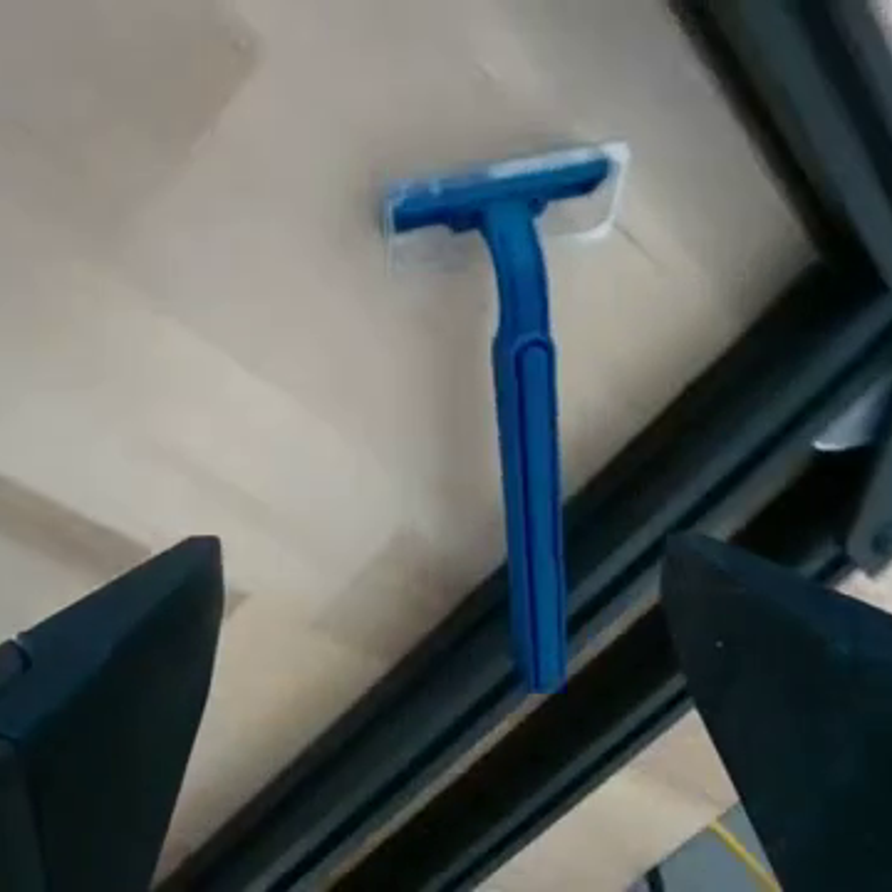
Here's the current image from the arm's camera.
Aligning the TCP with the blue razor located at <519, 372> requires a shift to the right.
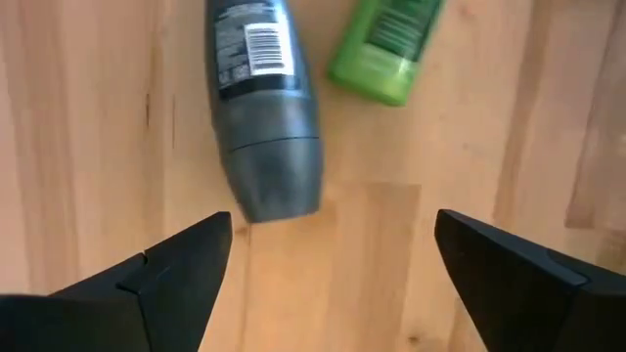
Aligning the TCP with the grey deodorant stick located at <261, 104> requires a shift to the left.
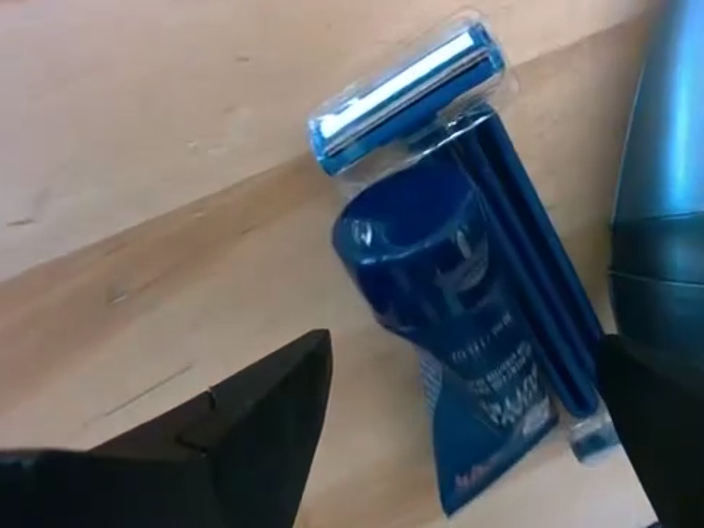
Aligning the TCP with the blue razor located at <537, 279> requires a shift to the right.
